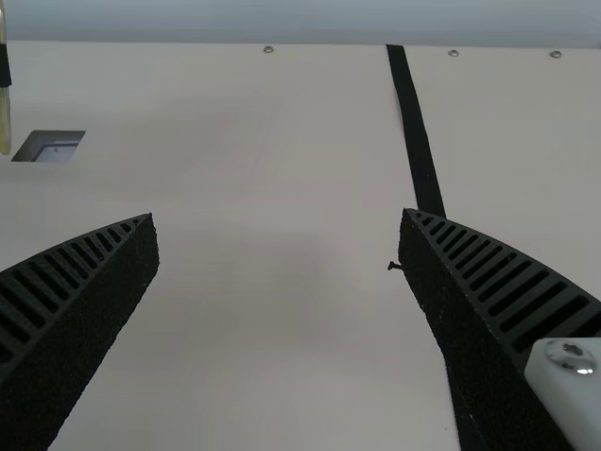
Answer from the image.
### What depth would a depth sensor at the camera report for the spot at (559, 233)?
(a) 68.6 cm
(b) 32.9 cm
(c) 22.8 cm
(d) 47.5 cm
b

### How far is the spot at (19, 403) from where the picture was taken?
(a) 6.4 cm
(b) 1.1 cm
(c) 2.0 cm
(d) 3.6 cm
a

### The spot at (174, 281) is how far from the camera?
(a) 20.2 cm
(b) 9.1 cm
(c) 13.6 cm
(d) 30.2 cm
d

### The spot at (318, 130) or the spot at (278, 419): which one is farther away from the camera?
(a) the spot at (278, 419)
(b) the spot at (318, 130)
b

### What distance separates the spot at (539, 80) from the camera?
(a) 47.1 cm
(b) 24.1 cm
a

